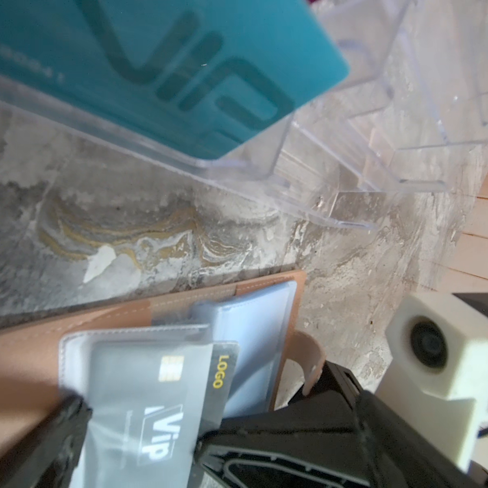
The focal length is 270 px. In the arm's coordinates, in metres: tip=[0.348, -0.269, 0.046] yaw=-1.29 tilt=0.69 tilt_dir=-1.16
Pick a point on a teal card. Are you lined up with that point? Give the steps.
Teal card: at (173, 63)
Where the gripper would land, going straight down: (189, 371)
Offset right in the image ≈ -0.011 m
Offset up in the image ≈ 0.094 m
Image right, in the arm's axes = (cos(yaw), sin(yaw)) = (cos(-1.29), sin(-1.29)) = (0.277, -0.961)
Image up, in the arm's axes = (-sin(yaw), cos(yaw)) = (0.961, 0.277)
Move = offset right × image right + offset up × image up = -0.011 × (0.277, -0.961) + 0.094 × (0.961, 0.277) = (0.087, 0.037) m
Target = tip + move = (0.348, -0.269) + (0.087, 0.037) = (0.435, -0.232) m
Distance to move = √(0.087² + 0.037²) = 0.095 m
Lined up (within 0.02 m)? 0.095 ≥ 0.02, so no
